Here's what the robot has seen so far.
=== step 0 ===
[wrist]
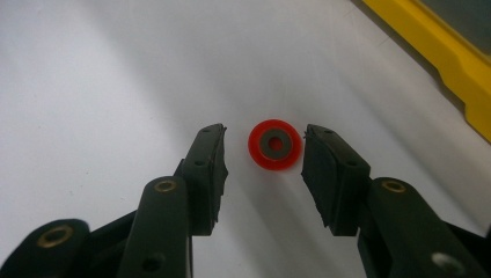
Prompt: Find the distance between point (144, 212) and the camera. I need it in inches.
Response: 2.4

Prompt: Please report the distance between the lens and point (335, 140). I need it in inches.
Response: 3.5

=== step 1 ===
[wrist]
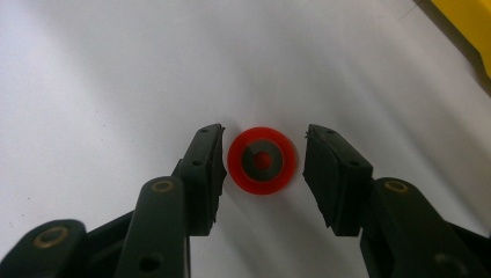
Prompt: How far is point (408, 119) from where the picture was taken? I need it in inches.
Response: 4.7

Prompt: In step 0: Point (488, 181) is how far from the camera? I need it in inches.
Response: 5.5

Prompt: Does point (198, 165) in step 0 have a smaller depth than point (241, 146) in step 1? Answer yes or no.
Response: yes

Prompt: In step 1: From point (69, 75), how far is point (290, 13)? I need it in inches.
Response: 4.4

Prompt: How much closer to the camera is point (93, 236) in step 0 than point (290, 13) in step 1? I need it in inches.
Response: 2.6

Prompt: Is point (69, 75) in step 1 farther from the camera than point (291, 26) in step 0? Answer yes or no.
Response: no

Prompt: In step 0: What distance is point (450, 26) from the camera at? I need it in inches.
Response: 5.3

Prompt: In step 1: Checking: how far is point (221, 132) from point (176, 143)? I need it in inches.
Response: 0.9

